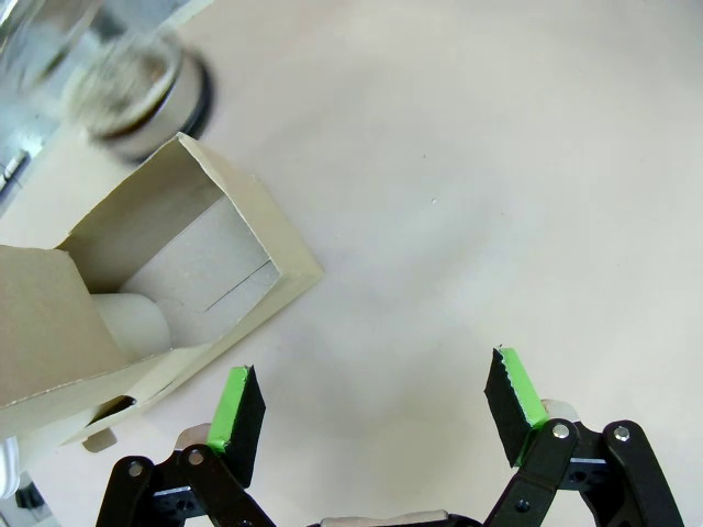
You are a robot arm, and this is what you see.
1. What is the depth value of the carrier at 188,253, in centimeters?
The camera is separated from the carrier at 188,253 by 25.9 cm.
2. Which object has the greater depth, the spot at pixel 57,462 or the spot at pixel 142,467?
Measured from the camera, the farther of the spot at pixel 57,462 and the spot at pixel 142,467 is the spot at pixel 57,462.
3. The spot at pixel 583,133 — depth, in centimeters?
Judging by eye, the spot at pixel 583,133 is 22.3 cm from the camera.
